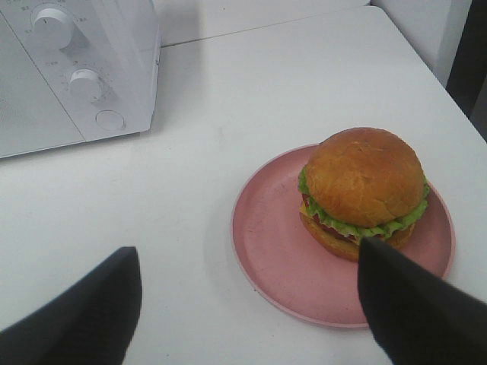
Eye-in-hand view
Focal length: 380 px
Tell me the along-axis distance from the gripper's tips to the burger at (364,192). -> 185 millimetres
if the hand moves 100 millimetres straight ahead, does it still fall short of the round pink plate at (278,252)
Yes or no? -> Yes
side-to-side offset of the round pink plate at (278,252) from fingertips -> Right 39 millimetres
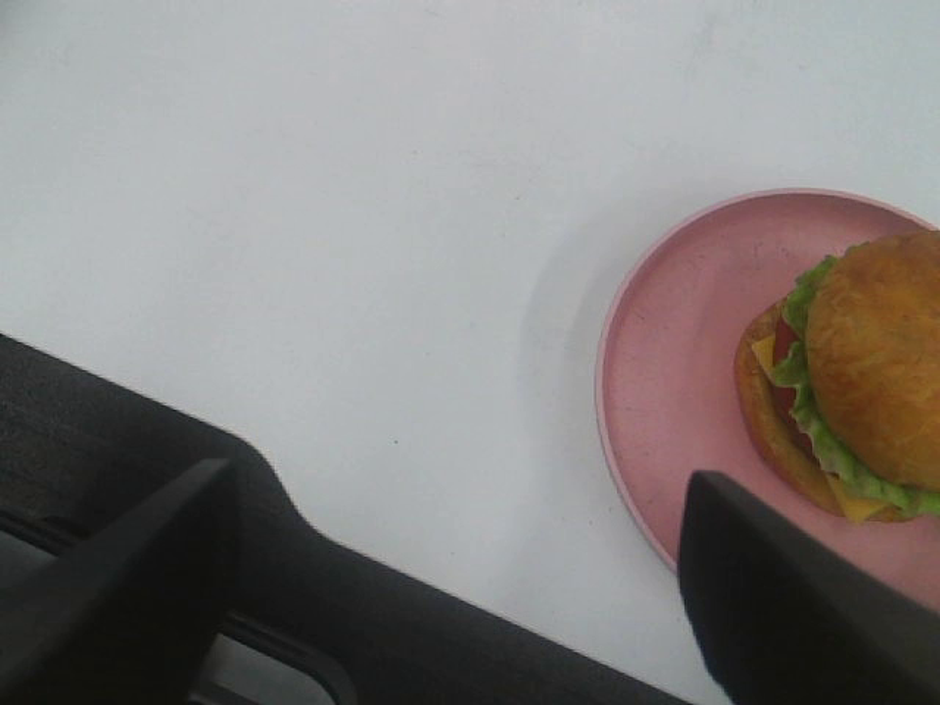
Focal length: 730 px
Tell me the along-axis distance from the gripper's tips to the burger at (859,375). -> 134 millimetres
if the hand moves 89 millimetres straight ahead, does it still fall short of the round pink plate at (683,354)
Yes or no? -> Yes
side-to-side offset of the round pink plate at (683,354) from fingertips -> Right 103 millimetres
